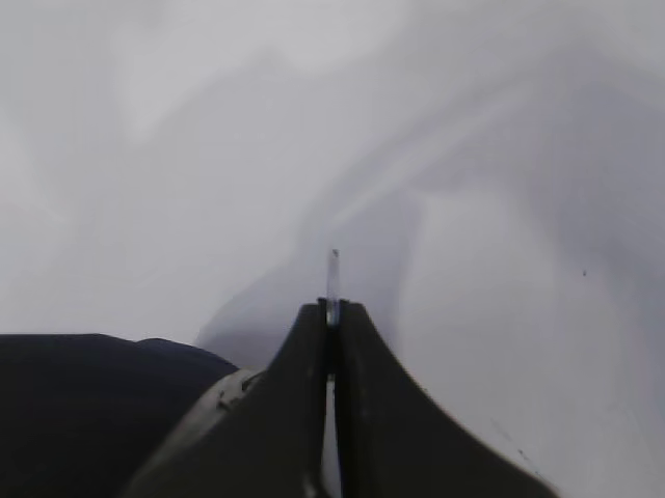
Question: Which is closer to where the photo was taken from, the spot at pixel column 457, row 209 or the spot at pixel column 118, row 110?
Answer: the spot at pixel column 457, row 209

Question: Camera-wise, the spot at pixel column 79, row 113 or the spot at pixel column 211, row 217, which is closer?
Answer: the spot at pixel column 211, row 217

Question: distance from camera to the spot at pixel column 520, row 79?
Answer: approx. 0.263 m

